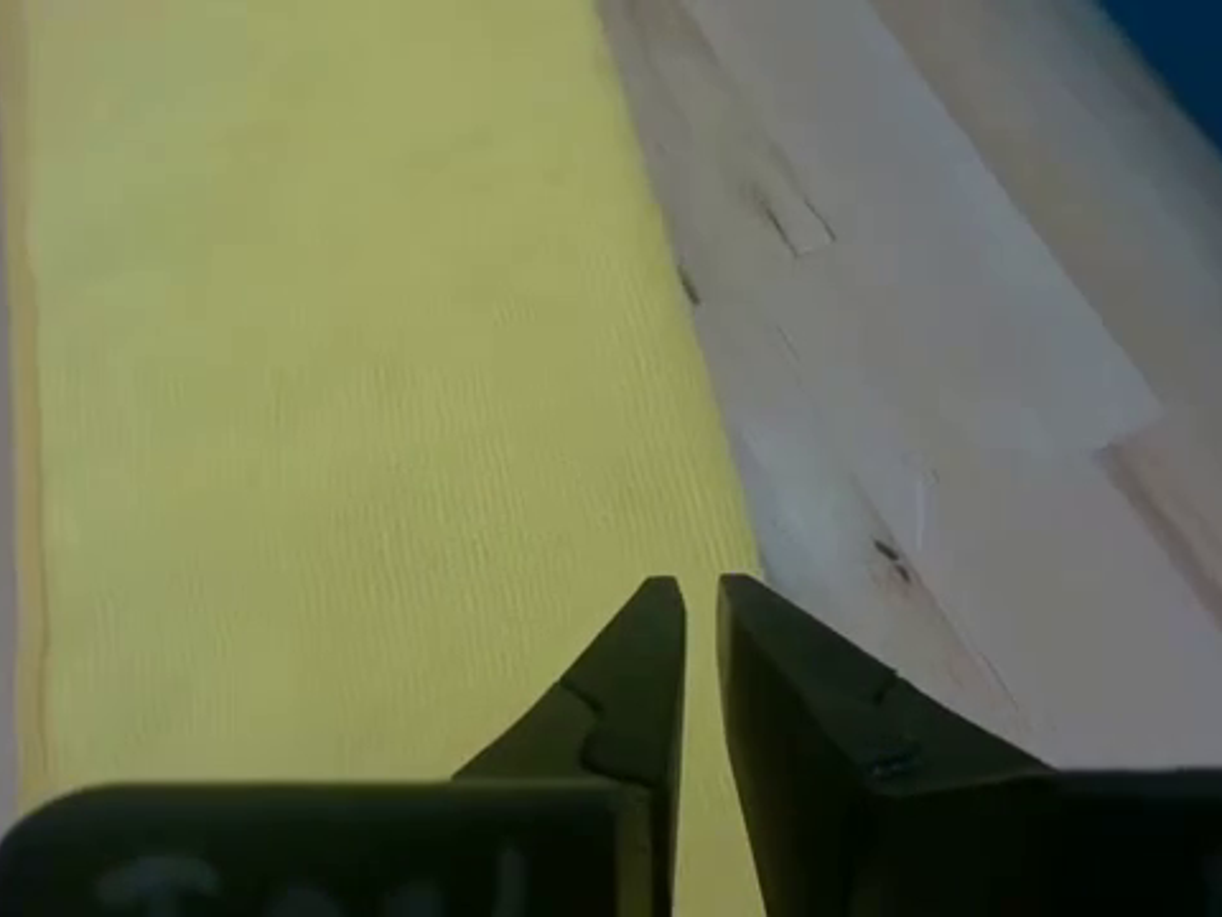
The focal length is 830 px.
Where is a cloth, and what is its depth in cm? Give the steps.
Position in the image: (372, 447)
Edges: (22, 459), (727, 454)
Size in pixels = √((727 - 22)² + (459 - 454)²) = 705 px
True size ≈ 15.1 cm
Depth = focal length × true size / size in pixels = 830 × 15.1 / 705 = 17.8 cm
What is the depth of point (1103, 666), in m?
0.165
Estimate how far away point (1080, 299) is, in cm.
19.2
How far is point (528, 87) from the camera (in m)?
0.207
